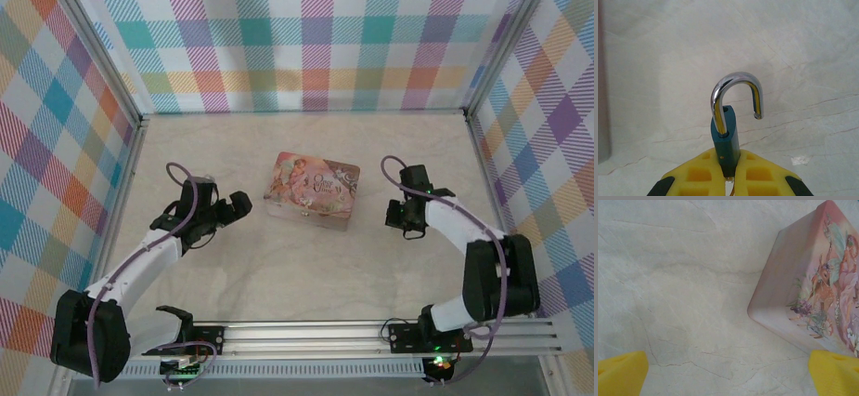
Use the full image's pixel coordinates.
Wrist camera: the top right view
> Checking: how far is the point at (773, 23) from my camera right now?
121 millimeters
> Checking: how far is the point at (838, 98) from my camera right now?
120 millimeters
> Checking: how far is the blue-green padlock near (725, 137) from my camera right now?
69 millimeters
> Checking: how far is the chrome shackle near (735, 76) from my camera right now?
62 millimeters
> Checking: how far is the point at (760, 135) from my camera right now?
134 millimeters
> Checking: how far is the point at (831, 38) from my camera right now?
116 millimeters
